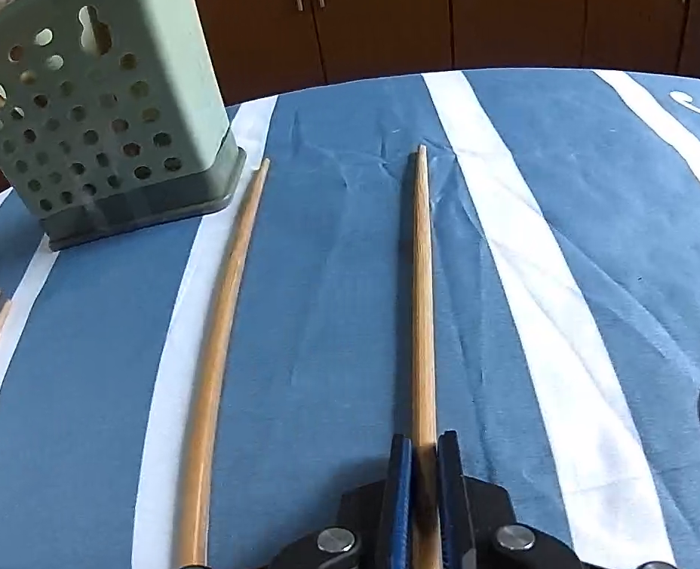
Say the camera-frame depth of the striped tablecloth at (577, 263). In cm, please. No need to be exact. about 16cm
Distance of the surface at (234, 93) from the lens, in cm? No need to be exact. about 131cm
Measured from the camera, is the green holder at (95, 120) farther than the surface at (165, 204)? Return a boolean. false
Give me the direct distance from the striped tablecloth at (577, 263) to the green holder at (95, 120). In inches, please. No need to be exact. about 9in
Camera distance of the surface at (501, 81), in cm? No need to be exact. about 29cm
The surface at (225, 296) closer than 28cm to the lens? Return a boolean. true
